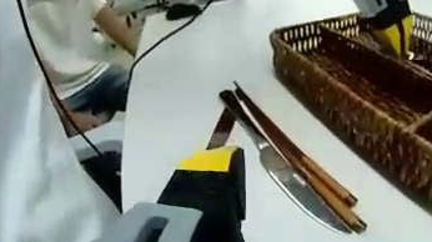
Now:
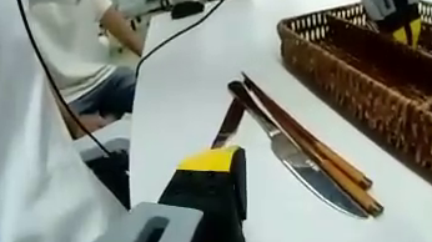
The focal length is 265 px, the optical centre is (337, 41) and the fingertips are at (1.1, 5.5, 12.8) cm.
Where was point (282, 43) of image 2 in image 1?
[275, 53]
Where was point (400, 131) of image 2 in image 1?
[386, 149]
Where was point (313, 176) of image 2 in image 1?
[300, 190]
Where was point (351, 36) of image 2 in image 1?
[343, 49]
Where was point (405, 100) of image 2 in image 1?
[392, 121]
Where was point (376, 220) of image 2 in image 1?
[360, 236]
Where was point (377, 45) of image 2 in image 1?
[368, 60]
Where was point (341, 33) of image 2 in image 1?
[333, 44]
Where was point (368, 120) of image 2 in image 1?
[356, 136]
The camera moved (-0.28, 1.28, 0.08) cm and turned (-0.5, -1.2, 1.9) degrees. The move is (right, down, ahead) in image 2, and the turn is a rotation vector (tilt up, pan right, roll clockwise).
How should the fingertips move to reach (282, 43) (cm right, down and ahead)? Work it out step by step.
Same point in image 1: (275, 53)
Lens distortion: small
Corrected for the turn = (275, 53) rotated by (0.5, 1.2, -1.9) degrees = (281, 53)
Disparity in y = 53 − 43 = 10 px
Pixels from centre = 53 − 41 = 12 px
Depth = (focal length × move down − pixels from centre × move ahead) / disparity = (265 × 1.28 − 12 × 0.08) / 10 = (339.2 − 0.96) / 10 = 338.24 / 10 = 33.8 cm
Right of the camera ≈ -7.1 cm
Down from the camera ≈ 0.1 cm
From the fingertips = (right, down, depth) − fingertips = (-7.1, 0.1, 33.8) − (1.1, 5.5, 12.8) = (-8.2, -5.4, 21.0) cm
Between the fingers? no
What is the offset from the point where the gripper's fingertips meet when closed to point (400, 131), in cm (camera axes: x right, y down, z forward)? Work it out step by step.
Same point in image 1: (386, 149)
Lens distortion: too large to triangulate
Depth by eye ≈ 19.0 cm
Right of the camera ≈ 4.7 cm
Down from the camera ≈ 6.9 cm
From the fingertips = (right, down, depth) − fingertips = (4.7, 6.9, 19.0) − (1.1, 5.5, 12.8) = (3.6, 1.4, 6.2) cm
Between the fingers? no
